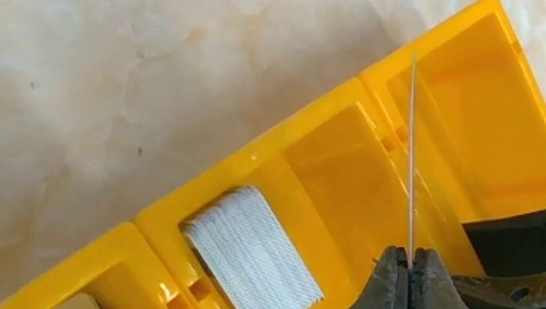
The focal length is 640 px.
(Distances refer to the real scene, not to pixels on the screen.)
Straight-line distance, pixel (402, 268) to pixel (376, 105): 17.7 cm.
Between pixel (64, 31) and pixel (402, 268), the nearer to the camera turns out to be pixel (402, 268).
The distance from the camera to pixel (261, 15) is 36.5 cm.
Measured from the camera, pixel (302, 308) is 24.9 cm away.
A straight line from pixel (261, 15) to pixel (437, 128) would be 13.9 cm long.
The z-distance from the camera to pixel (437, 128) is 41.6 cm.
The camera is separated from pixel (252, 265) by 24.3 cm.
